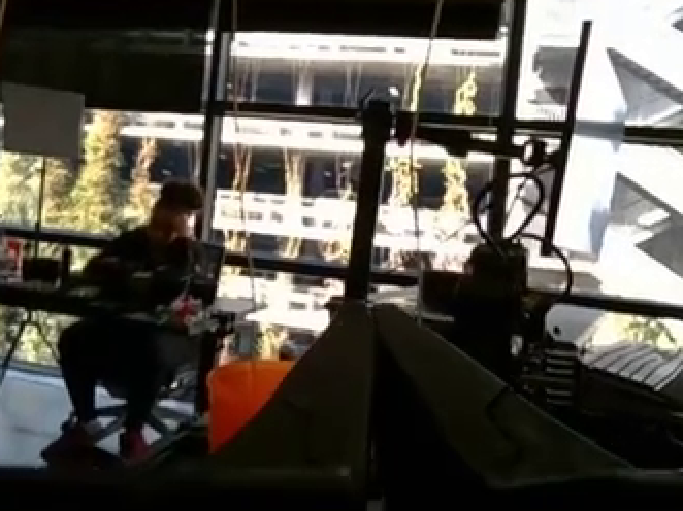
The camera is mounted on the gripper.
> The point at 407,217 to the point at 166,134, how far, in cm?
133.2 cm.
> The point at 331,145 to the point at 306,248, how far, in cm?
54.1 cm.
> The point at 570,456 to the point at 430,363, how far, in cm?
2.3 cm.
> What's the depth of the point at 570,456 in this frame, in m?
0.063 m.
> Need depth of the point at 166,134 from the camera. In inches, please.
135.9 in.
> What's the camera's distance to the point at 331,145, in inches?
133.1 in.
